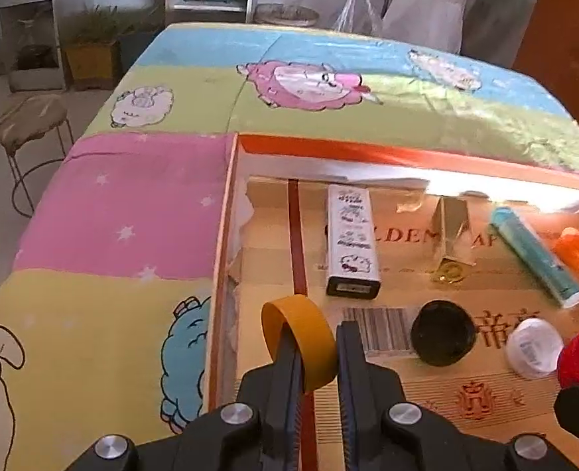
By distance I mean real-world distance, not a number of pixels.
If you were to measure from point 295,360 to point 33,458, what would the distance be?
0.124 m

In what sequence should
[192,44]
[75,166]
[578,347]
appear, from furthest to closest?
[192,44]
[75,166]
[578,347]

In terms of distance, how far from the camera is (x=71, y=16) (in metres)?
1.424

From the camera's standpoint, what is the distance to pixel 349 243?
0.202 meters

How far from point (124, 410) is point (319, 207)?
0.507 ft

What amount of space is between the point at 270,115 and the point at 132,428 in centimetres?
24.9

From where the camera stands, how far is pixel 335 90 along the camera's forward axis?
362mm

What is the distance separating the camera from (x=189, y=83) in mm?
344

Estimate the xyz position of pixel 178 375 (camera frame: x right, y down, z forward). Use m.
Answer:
(-0.048, 0.060, 0.163)

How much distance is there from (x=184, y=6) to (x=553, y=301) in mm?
1622

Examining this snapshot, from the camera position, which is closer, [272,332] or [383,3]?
[272,332]

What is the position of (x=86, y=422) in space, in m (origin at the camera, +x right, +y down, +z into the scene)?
(-0.085, 0.076, 0.140)

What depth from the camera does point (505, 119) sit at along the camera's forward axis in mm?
380

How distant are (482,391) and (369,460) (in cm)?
12.1

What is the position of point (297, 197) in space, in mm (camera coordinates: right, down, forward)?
(5, -23, 245)

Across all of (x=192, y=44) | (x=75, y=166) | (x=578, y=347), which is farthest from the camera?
(x=192, y=44)

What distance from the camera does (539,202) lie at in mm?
268

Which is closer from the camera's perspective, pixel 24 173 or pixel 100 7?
pixel 24 173

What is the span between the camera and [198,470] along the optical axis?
65mm

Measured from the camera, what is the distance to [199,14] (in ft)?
4.693

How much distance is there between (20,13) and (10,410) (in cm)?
190.2

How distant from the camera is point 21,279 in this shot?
17.9 centimetres

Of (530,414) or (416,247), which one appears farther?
(416,247)
